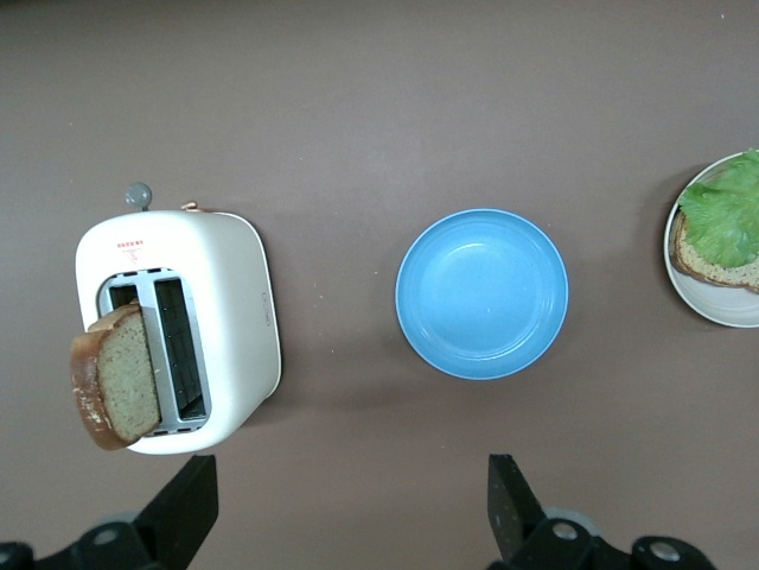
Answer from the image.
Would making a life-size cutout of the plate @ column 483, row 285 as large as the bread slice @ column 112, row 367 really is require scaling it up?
No
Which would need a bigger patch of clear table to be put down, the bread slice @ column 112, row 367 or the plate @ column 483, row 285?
The plate
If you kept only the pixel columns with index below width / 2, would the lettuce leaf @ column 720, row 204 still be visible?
No
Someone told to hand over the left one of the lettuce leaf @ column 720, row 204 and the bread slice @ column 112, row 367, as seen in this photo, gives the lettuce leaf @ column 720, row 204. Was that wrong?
Yes
